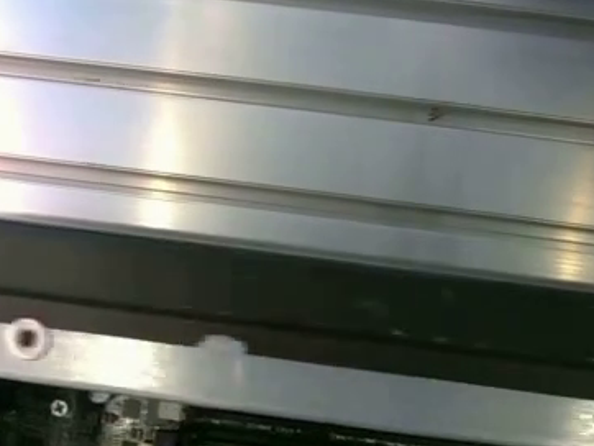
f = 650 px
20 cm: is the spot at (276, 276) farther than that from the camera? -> no
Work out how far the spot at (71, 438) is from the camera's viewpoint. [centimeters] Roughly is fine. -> approximately 22 cm
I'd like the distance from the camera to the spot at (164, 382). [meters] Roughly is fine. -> approximately 0.07 m
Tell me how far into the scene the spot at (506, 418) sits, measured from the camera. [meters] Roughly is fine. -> approximately 0.07 m
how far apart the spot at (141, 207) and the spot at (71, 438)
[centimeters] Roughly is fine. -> approximately 9 cm
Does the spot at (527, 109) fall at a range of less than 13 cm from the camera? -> no
